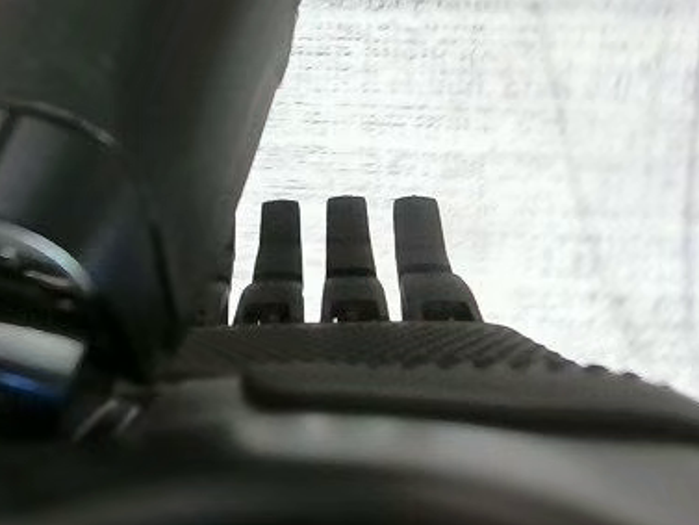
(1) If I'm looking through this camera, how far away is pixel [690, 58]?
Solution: About 56.4 cm.
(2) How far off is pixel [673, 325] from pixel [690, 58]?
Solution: About 26.3 cm.
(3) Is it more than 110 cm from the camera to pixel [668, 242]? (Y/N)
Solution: N.
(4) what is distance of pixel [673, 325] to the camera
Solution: About 63.6 cm.
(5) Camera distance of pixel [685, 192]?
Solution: About 59.9 cm.
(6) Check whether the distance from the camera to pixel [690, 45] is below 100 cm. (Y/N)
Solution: Y.
